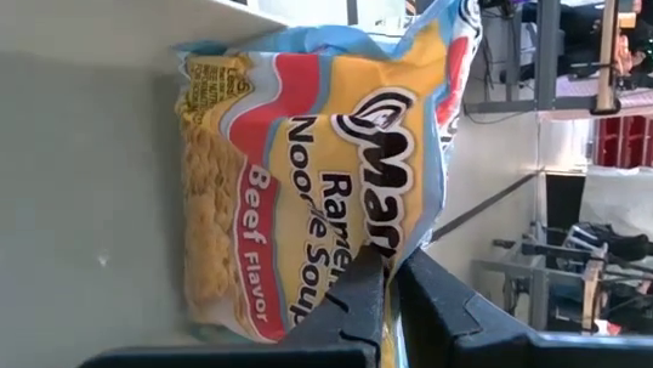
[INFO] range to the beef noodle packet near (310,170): 0.4 ft
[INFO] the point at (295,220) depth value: 0.4 ft
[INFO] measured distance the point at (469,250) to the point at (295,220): 9.9 ft
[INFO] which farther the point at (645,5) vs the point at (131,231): the point at (645,5)
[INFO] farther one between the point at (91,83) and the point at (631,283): the point at (631,283)
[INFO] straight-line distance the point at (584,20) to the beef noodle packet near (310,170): 10.4 ft
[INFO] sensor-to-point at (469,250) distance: 9.4 ft
